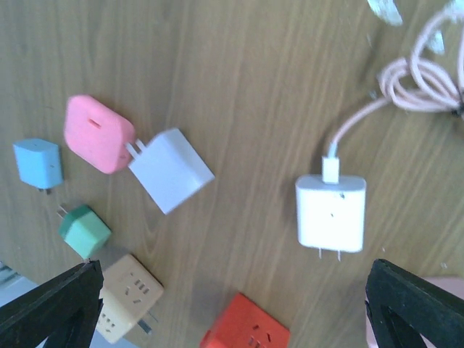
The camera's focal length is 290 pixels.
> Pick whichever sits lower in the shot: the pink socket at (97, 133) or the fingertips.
the fingertips
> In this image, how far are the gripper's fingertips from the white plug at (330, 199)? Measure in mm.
101 mm
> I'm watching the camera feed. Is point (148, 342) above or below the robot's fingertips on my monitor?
below
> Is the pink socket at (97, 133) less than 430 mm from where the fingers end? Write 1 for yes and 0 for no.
1
